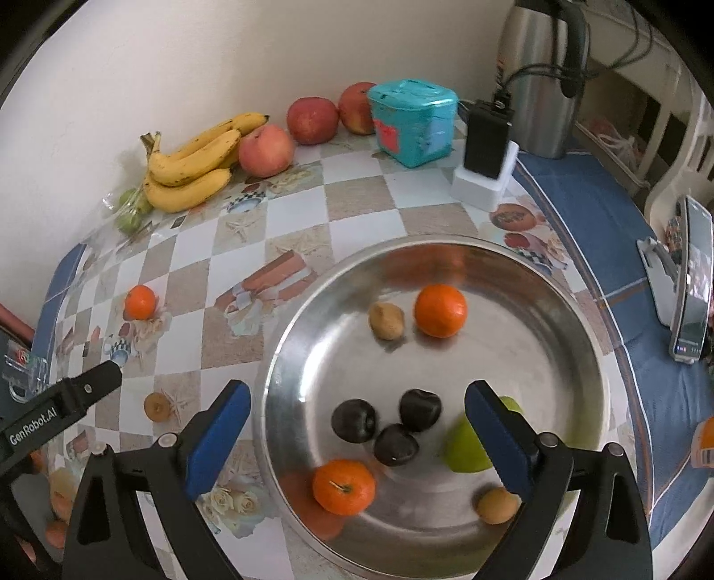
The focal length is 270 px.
Question: With the camera held level facing south, which way from centre lies the big silver bowl at [526, 339], west or east?
[A] west [B] east
Answer: [A] west

Question: With a gradient filter shading the upper part of the frame, which of the green apple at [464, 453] or the tangerine at [440, 307] receives heavier shading?
[A] the tangerine [B] the green apple
Answer: [A] the tangerine

